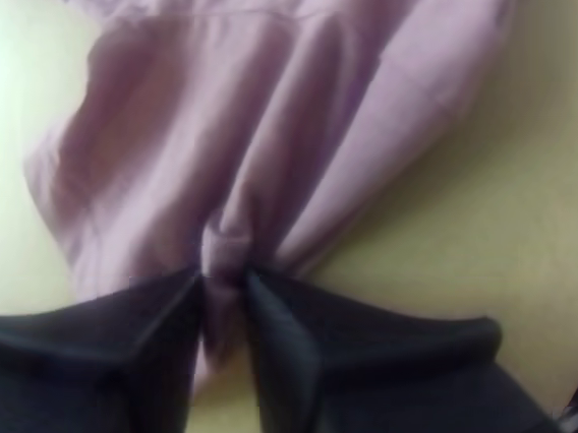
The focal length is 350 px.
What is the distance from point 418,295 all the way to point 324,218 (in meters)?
0.040

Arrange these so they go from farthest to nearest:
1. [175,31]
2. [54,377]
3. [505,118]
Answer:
[175,31]
[505,118]
[54,377]

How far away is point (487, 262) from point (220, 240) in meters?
0.089

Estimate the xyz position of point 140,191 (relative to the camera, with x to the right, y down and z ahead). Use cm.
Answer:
(-5.4, -0.9, 12.0)

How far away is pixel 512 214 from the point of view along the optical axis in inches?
3.99

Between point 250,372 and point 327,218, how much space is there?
2.23 inches

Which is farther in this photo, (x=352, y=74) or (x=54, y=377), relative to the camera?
(x=352, y=74)

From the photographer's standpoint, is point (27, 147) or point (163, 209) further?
point (27, 147)

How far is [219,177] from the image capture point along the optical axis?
0.114m

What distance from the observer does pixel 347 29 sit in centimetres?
11.0

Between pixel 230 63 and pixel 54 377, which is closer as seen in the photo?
pixel 54 377

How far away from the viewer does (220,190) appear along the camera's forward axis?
11.4 cm

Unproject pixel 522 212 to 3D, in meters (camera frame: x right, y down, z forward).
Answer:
(0.081, 0.001, 0.101)

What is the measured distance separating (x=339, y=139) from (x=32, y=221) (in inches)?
5.71

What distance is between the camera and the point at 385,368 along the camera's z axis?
40 mm

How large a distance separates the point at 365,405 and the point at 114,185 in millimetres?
121

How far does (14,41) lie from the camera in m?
0.156

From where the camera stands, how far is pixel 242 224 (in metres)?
0.109

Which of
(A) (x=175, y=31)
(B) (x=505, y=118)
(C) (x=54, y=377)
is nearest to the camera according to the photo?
(C) (x=54, y=377)

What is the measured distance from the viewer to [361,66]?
110mm

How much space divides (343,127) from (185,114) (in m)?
0.057

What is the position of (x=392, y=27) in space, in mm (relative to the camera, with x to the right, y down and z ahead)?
(40, -67, 110)

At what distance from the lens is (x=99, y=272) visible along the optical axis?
11.9 cm
